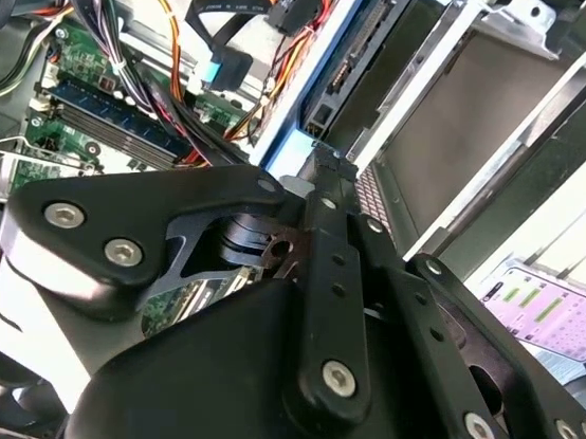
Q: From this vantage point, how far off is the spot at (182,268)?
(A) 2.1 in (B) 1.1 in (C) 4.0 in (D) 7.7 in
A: (C)
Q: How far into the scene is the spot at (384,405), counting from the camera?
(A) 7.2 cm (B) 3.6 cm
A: (A)
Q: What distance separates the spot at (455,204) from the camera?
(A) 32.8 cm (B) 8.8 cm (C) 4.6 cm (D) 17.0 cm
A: (D)
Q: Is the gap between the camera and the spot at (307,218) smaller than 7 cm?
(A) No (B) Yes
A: (A)
